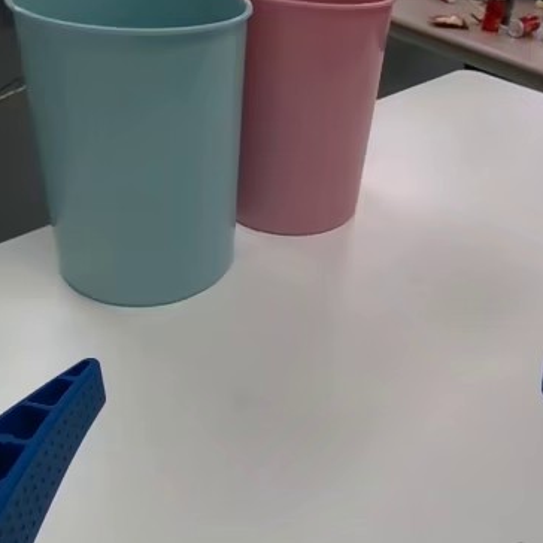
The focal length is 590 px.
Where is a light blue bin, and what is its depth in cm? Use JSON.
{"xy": [137, 111], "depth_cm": 37.3}
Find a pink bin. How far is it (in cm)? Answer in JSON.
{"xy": [315, 58], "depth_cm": 47.4}
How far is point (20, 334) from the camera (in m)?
0.427
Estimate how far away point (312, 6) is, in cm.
45.0
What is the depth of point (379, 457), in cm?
36.9
